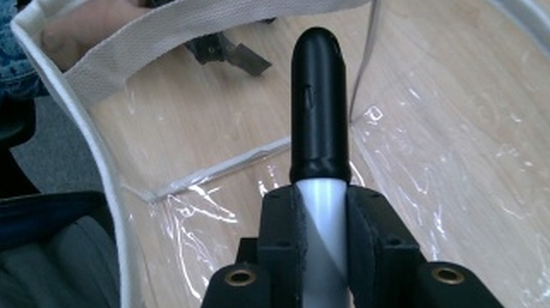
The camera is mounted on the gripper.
Could you estimate how far the black cap at <321, 94> is from the camera?
Answer:
It's 12.2 centimeters away.
Find the true width of the black cap at <321, 94>.
Answer:
I'd estimate 1.9 centimeters.
